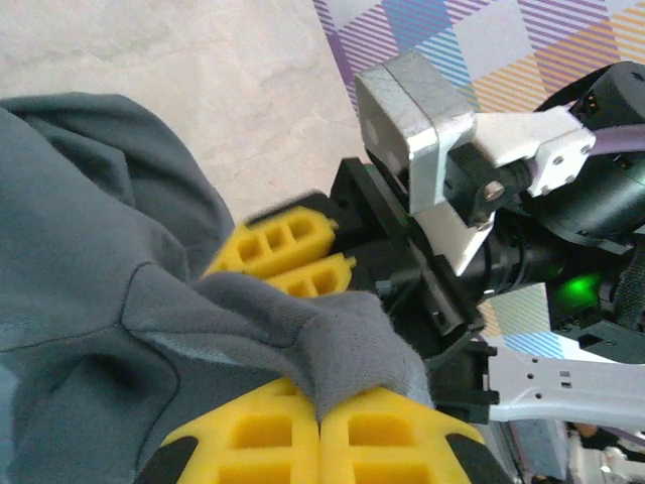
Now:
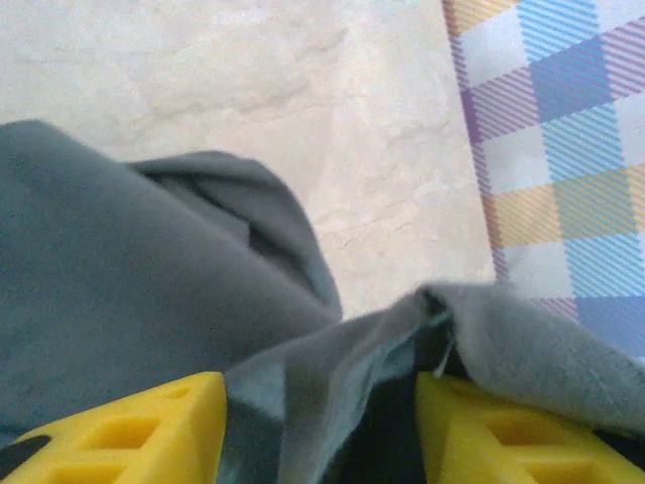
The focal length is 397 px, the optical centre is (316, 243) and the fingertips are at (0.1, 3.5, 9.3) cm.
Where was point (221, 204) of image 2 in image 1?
[89, 135]
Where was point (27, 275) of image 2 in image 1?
out of view
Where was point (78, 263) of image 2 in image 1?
out of view
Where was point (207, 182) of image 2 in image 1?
[68, 116]
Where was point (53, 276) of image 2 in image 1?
out of view
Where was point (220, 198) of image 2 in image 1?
[86, 130]
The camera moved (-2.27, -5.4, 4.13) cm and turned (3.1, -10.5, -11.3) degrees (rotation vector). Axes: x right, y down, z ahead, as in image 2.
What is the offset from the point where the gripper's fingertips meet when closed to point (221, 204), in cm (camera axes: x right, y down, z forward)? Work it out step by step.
Same point in image 1: (89, 135)
Lens distortion: small
Without the rotation = (89, 135) rotated by (-3.1, 10.5, 11.3) degrees = (200, 133)
Shift in y = 133 − 204 = -71 px
Pixels from centre = 133 − 243 = -110 px
Depth = (focal length × move down − pixels from centre × move ahead) ÷ shift = (397 × (-5.4) − (-110) × 4.13) ÷ (-71) = (-2143.8 − (-454.3)) ÷ (-71) = -1689.5 ÷ (-71) = 23.8 cm
Right of the camera = (x − centre x) × depth ÷ focal length = (221 − 316) × 23.8 ÷ 397 = -5.7 cm
Down from the camera = (y − centre y) × depth ÷ focal length = (204 − 243) × 23.8 ÷ 397 = -2.3 cm
Offset = (right, down, depth) − fingertips = (-5.7, -2.3, 23.8) − (0.1, 3.5, 9.3) = (-5.8, -5.8, 14.5) cm
Would the fingertips close on that exact spot? no
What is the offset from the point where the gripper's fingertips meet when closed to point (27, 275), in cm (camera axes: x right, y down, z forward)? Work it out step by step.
Same point in image 1: out of view, so can't triangulate
Estimated depth ≈ 15.8 cm
Right of the camera ≈ -11.7 cm
Down from the camera ≈ 1.3 cm
Offset = (right, down, depth) − fingertips = (-11.7, 1.3, 15.8) − (0.1, 3.5, 9.3) = (-11.8, -2.2, 6.5) cm
Would the fingertips close on that exact spot? no
